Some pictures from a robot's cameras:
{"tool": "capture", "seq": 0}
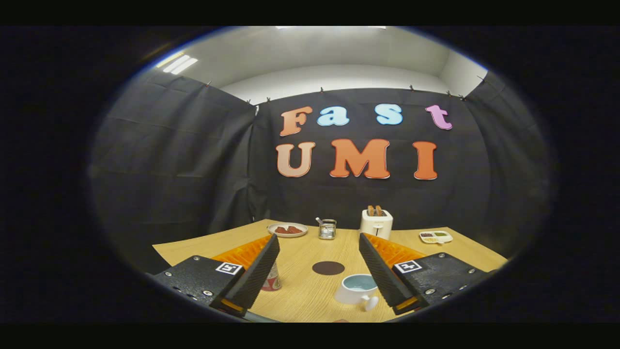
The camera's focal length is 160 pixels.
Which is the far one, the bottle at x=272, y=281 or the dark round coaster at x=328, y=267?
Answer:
My answer is the dark round coaster.
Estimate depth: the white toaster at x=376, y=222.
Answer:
The white toaster at x=376, y=222 sits about 23.6 in away.
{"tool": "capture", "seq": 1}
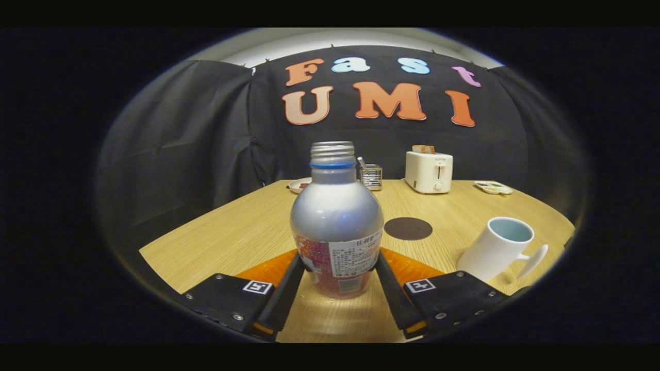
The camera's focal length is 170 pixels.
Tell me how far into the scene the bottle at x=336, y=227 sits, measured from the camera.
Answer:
About 3.7 in from the camera.
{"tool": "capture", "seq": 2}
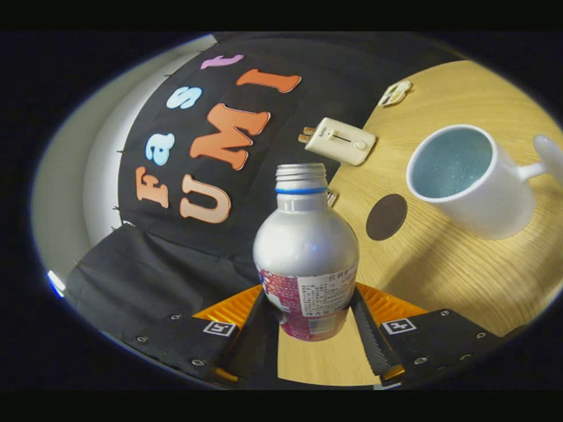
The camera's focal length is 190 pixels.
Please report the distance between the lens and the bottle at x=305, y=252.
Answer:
It's roughly 3.7 in from the lens.
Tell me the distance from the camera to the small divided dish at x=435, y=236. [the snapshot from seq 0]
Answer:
Its depth is about 23.0 in.
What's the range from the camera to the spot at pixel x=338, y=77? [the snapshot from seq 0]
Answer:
Close to 47.9 in.
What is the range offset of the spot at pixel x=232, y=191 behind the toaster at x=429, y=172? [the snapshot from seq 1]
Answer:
That's about 17.6 in.
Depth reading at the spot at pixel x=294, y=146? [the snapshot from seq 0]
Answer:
47.4 in or so.
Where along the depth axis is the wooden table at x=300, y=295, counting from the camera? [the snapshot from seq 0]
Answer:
11.7 in, roughly.
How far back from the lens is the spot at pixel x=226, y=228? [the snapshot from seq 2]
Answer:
It's 45.2 in away.
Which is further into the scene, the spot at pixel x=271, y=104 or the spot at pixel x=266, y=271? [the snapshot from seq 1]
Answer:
That would be the spot at pixel x=271, y=104.
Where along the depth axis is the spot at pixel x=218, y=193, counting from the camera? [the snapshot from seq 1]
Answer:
Roughly 35.5 in.
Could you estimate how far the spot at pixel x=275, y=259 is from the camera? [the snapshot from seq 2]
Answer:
3.9 in, roughly.
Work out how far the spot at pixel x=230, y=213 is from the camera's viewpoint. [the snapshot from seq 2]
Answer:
I'd say 42.9 in.
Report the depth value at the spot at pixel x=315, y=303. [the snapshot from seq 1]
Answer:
Maybe 5.8 in.
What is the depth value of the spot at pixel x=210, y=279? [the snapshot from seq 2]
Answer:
About 44.3 in from the camera.
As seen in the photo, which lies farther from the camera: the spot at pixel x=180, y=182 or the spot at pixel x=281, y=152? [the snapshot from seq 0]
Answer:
The spot at pixel x=281, y=152, I'd say.
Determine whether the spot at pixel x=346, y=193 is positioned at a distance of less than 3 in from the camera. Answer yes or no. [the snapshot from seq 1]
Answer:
No
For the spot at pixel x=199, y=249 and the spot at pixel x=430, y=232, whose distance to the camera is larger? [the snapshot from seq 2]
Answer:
The spot at pixel x=199, y=249 is further.
